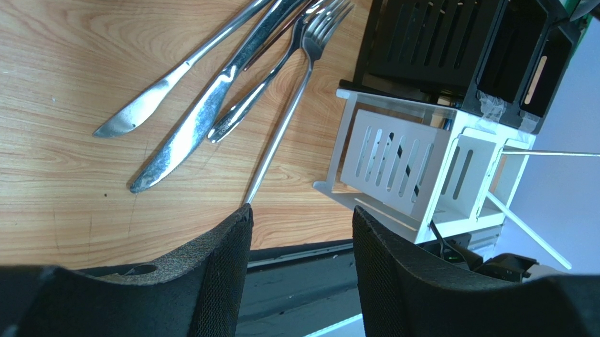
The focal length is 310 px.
1. Estimate depth: the surface at (208, 292).
Approximately 8.0 cm.
2. From the camera's point of view, which is nearer: the surface at (544, 219) or the surface at (200, 127)?
The surface at (200, 127), it seems.
3. need distance the surface at (282, 105) to the surface at (544, 219)
approx 75.8 cm
4. What's the length of the vector from the surface at (200, 127) to the surface at (425, 134)?
Roughly 17.8 cm.
5. Depth to the surface at (118, 205), please.
Approximately 22.8 cm.
